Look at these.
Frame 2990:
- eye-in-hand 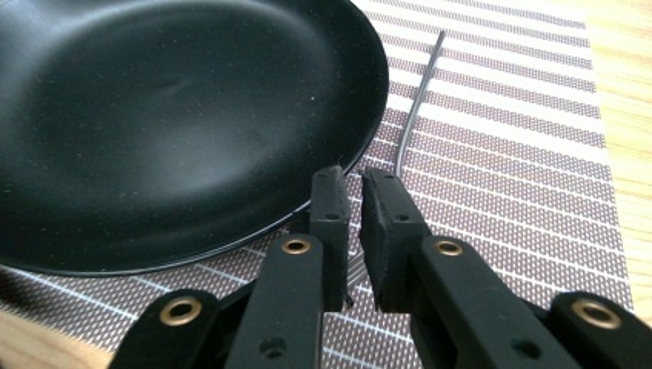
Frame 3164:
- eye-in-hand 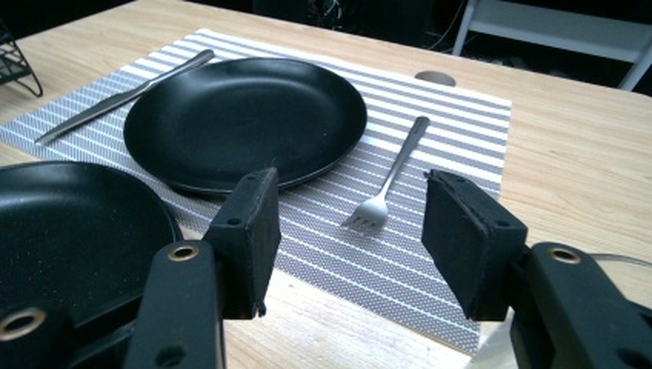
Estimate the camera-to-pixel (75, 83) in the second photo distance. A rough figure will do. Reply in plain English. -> Its depth is about 0.38 metres.
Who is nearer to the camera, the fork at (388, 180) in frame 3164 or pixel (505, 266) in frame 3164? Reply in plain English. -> I'd say pixel (505, 266) in frame 3164.
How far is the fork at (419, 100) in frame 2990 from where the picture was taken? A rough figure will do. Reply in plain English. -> Close to 0.19 metres.
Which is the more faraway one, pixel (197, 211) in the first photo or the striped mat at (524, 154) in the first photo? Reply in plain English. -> The striped mat at (524, 154) in the first photo is further.
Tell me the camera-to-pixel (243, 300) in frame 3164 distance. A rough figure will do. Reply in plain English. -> The camera is 0.08 metres from pixel (243, 300) in frame 3164.
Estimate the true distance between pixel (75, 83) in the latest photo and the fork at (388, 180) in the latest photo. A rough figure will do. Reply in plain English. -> Looks like 0.38 metres.
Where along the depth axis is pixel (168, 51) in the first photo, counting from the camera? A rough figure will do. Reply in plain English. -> 0.19 metres from the camera.
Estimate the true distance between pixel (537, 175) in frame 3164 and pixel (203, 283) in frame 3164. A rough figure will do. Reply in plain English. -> They're about 0.31 metres apart.
